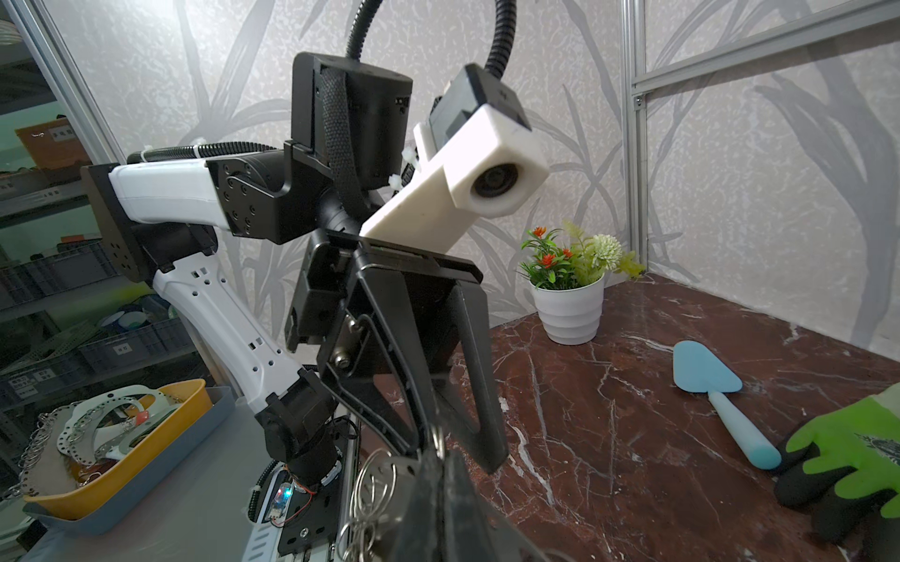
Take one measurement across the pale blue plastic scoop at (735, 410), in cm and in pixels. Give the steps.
Physical size ~ 18.0 cm
Endpoints: (674, 347), (780, 457)
Apparent size = sqrt((780 - 674)**2 + (457 - 347)**2) = 153 px
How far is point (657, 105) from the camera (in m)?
0.655
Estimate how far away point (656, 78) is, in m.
0.618
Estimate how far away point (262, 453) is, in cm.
53.8
